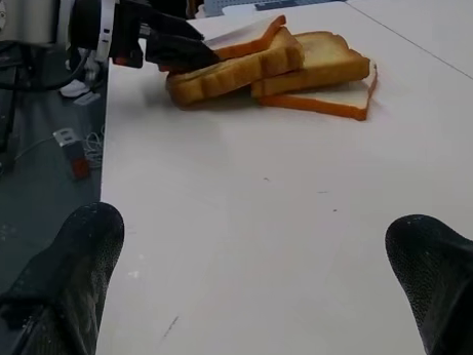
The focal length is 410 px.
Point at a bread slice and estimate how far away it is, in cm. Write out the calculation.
Position in the image: (224, 77)
Edges: (171, 98), (300, 44)
Size in the image = sqrt((300 - 171)^2 + (98 - 44)^2) = 140 px
Physical size: about 13.4 cm
Distance from the camera = focal length * physical size / size in the image = 410 * 13.4 / 140 = 39.2 cm
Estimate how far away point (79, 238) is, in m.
0.084
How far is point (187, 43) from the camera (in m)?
0.387
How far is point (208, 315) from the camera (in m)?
0.225
